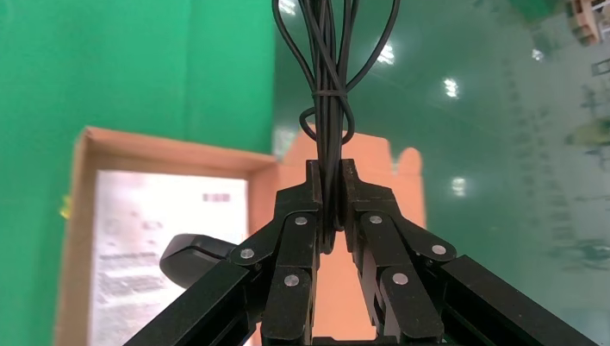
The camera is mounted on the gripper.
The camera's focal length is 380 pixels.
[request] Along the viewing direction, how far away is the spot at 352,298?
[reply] 402 mm
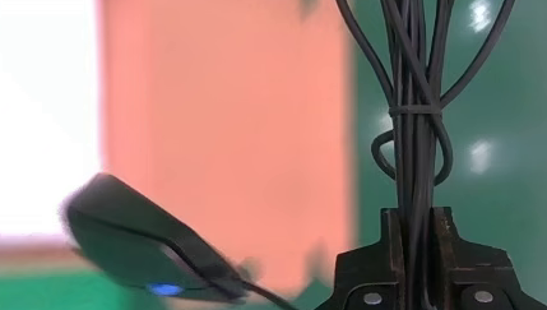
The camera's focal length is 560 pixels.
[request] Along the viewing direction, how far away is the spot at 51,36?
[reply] 468 mm
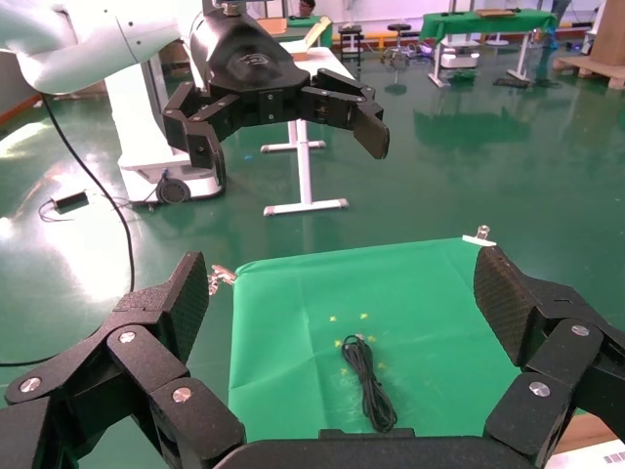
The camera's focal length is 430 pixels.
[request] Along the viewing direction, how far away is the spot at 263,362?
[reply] 694 mm
